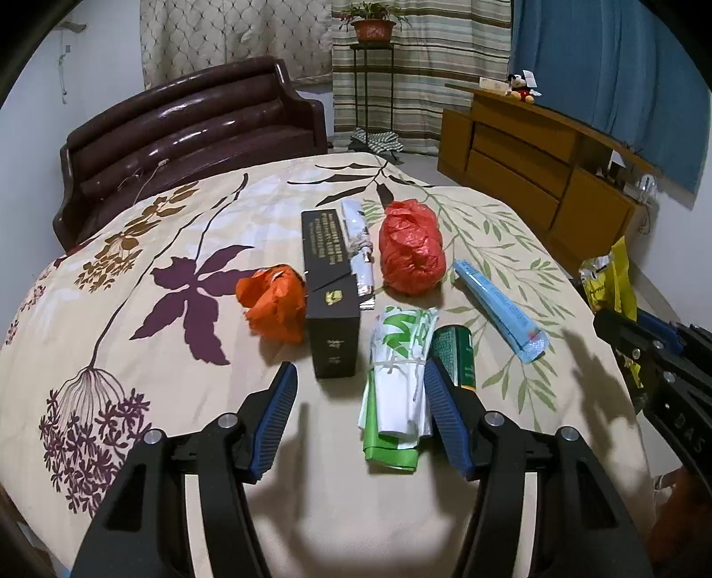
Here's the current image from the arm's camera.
Prompt: nearer the camera? the surface at (331, 213) or the surface at (266, 129)
Format: JSON
Response: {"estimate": "surface at (331, 213)"}

Prompt: How far back from the lens is the surface at (402, 330)? Give it in centimeters. Format: JSON
Response: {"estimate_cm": 13.5}

Prompt: Does the surface at (187, 120) lie farther from the camera than the surface at (324, 475)? Format: JSON
Response: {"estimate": true}

Prompt: Tell me the distance from the camera to the surface at (325, 80). Give it in centimeters. Format: JSON
Response: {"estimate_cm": 172.3}

Prompt: Camera-to-surface at (492, 238) range? Give it in centimeters. Format: JSON
Response: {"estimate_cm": 23.2}

Prompt: Find the real distance, not the image one, between the surface at (325, 80) and the surface at (331, 213). Give it in centimeters. Format: JSON
Response: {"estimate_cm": 237.8}

Prompt: Can you measure the surface at (187, 120) to the surface at (266, 129)? Give it in centimeters. Format: JSON
Response: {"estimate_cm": 62.5}

Prompt: Tell me the distance between the surface at (324, 475) and the surface at (492, 238). Give it in centimeters. Format: JSON
Response: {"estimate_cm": 23.4}

